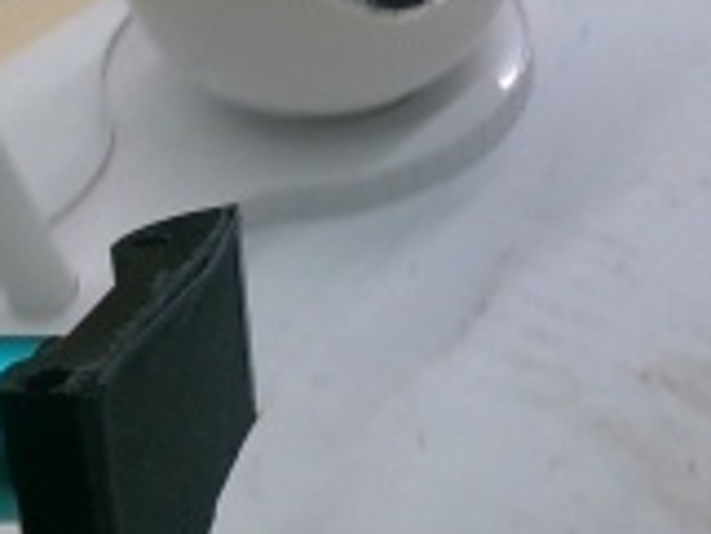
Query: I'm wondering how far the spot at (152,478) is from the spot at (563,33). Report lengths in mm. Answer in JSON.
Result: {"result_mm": 339}
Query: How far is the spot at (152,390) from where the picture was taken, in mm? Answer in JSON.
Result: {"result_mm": 83}
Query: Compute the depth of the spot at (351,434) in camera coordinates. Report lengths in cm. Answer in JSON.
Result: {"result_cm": 27.2}
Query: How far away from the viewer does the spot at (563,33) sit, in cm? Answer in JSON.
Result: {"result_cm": 38.5}
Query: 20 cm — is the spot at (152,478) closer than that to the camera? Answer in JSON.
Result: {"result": true}
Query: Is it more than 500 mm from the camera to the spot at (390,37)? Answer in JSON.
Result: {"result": false}
